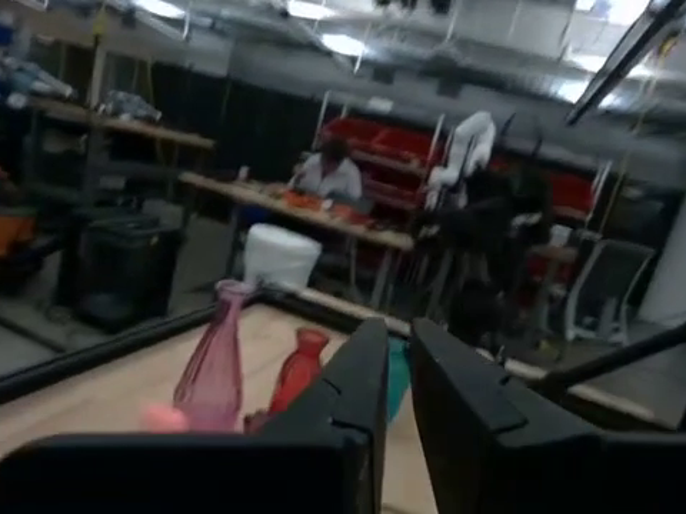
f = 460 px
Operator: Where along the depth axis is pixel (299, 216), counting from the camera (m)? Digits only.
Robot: 2.87
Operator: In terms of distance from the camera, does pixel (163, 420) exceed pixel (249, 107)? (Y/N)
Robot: N.
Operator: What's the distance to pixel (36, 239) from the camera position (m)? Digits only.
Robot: 2.42
